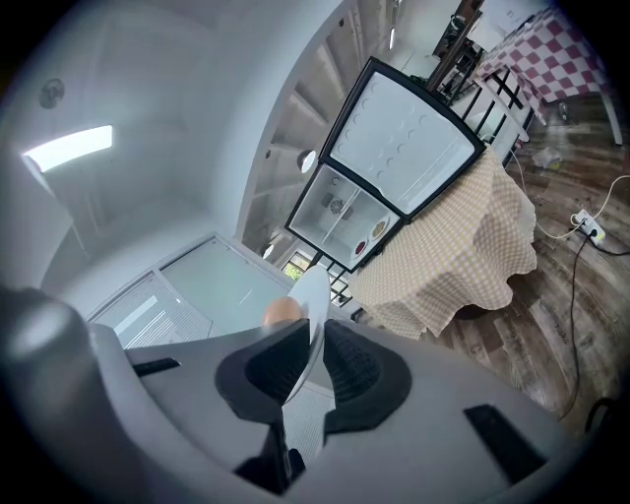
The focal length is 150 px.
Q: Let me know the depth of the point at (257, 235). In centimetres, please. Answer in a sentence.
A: The point at (257, 235) lies at roughly 475.1 centimetres from the camera.
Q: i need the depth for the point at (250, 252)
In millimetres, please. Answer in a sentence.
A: The point at (250, 252) lies at roughly 2003 millimetres from the camera.
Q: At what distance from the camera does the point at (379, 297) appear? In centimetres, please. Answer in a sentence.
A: From the viewpoint of this photo, the point at (379, 297) is 50.7 centimetres away.
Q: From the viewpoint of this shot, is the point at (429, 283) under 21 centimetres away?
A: no
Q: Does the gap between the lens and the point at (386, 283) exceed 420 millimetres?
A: yes
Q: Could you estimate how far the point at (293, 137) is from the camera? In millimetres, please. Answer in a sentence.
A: From where the picture was taken, the point at (293, 137) is about 3626 millimetres away.
